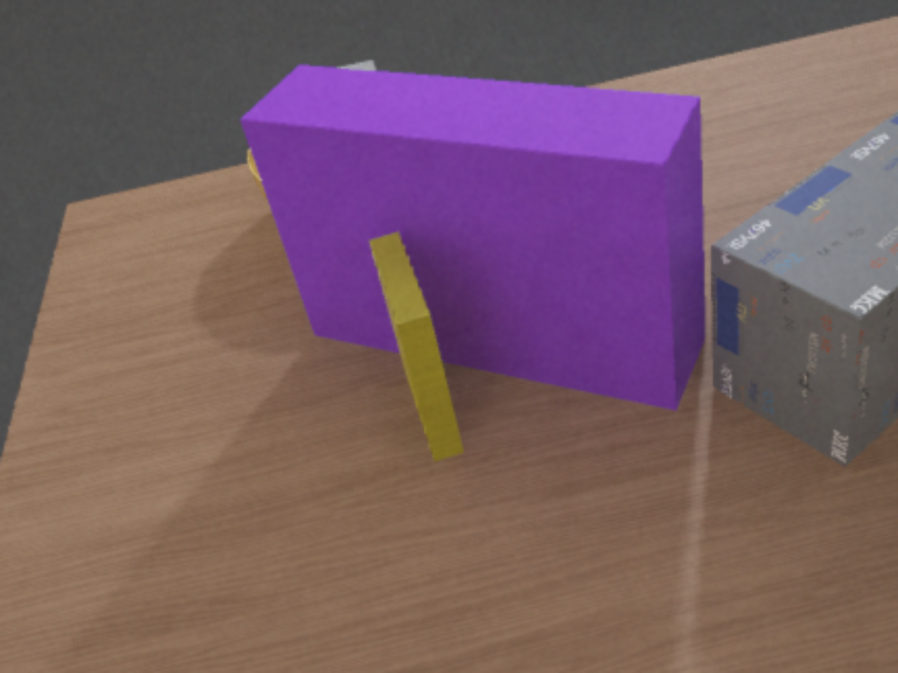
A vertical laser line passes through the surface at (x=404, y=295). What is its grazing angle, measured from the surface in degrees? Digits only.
90
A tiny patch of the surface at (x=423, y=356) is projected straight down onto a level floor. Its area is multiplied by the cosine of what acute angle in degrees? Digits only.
90
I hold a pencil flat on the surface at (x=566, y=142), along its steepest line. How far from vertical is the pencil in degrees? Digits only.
89
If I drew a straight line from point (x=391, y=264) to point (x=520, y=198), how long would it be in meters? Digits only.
0.08
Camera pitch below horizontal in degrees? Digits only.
41
